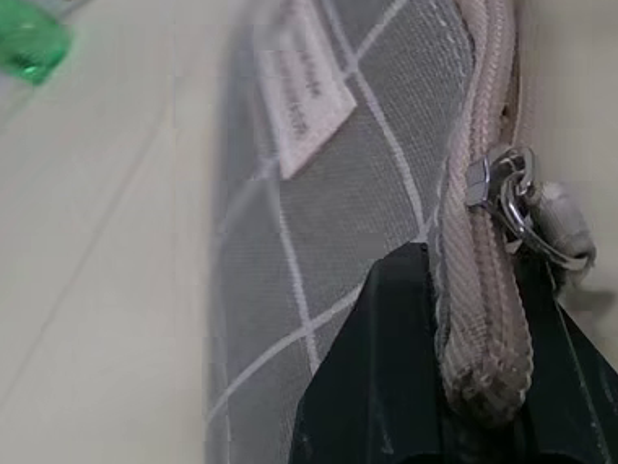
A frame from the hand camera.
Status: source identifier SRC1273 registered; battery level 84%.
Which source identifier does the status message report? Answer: The status message reports the source identifier SRC1273.
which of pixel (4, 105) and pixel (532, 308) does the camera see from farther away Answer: pixel (4, 105)
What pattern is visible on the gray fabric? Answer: Crossing white lines
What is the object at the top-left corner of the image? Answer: It is a shiny, translucent green object that is only partly in view.
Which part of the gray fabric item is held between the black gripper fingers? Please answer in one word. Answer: Zipper
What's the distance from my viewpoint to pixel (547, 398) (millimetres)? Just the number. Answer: 60
